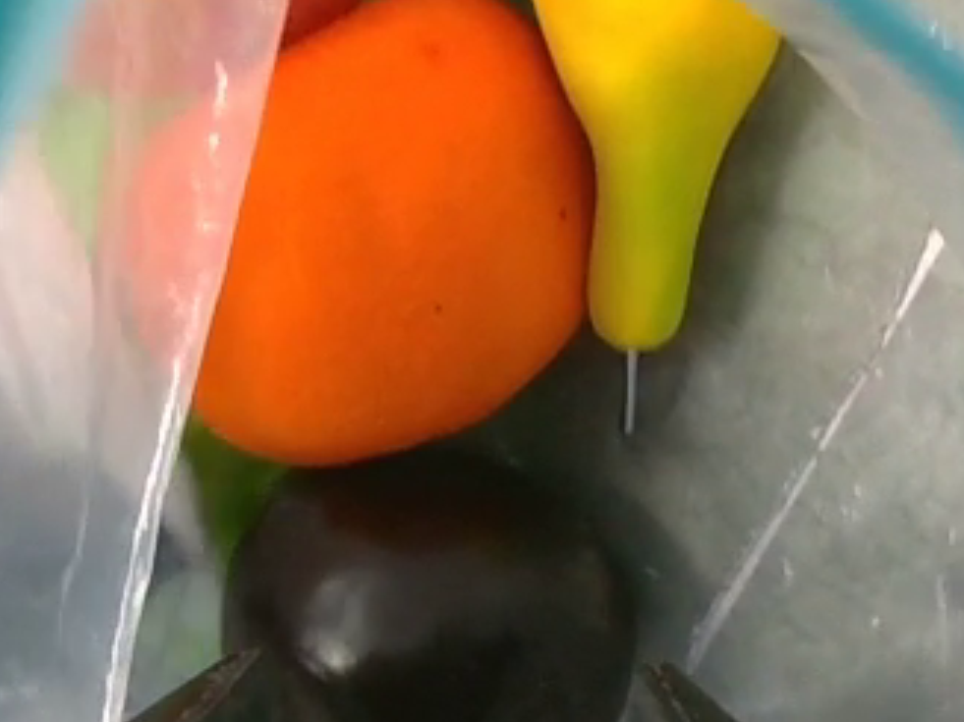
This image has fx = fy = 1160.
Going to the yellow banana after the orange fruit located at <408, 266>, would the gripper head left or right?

right

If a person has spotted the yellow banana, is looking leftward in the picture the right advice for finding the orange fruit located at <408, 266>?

yes

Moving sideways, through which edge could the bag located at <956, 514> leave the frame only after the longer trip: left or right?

left

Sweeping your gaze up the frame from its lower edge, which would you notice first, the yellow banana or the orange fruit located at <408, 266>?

the orange fruit

